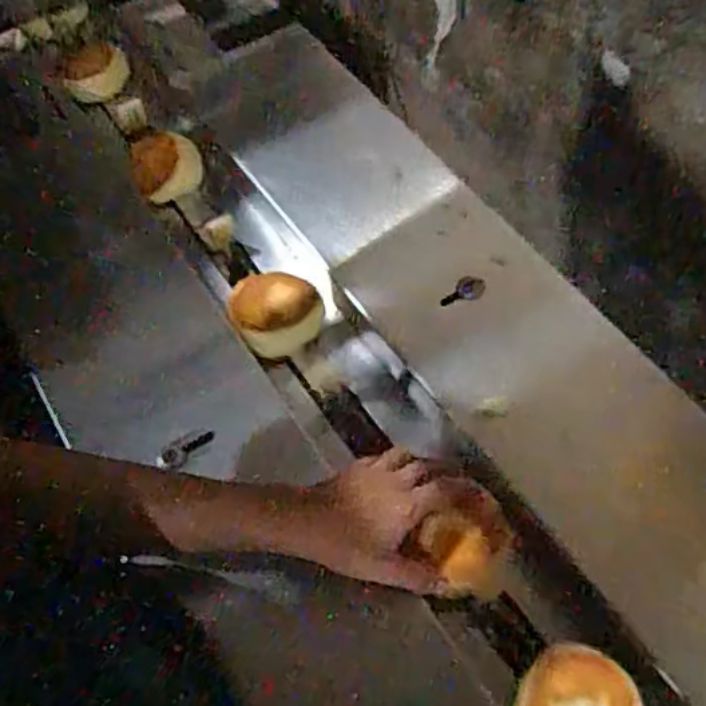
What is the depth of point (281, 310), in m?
0.667
